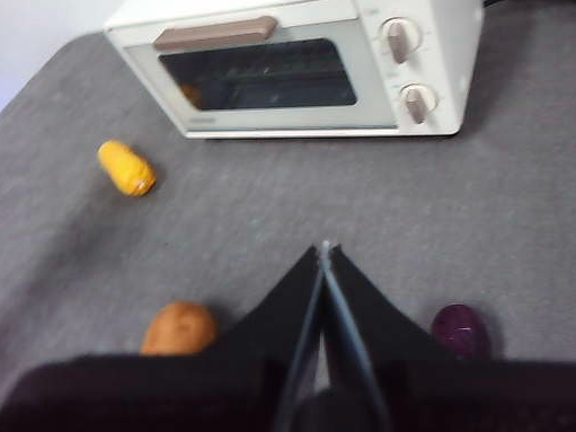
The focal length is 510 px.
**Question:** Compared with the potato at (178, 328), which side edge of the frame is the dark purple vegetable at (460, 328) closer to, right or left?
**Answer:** right

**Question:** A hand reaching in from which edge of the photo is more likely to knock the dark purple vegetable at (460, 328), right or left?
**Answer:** right

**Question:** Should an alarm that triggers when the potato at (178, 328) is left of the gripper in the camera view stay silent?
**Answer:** no

